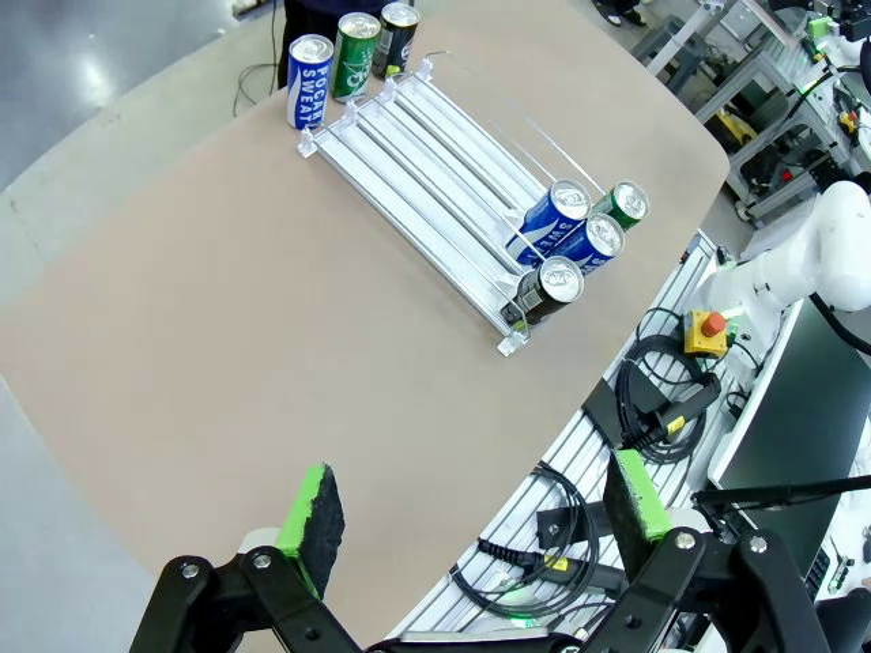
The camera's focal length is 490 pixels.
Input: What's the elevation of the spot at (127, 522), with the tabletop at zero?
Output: 0.0 in
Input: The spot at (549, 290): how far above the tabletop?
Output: 4.9 in
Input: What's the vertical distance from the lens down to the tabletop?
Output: 21.3 in
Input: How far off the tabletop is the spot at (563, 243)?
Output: 3.7 in
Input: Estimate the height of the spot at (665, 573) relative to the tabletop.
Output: 18.0 in
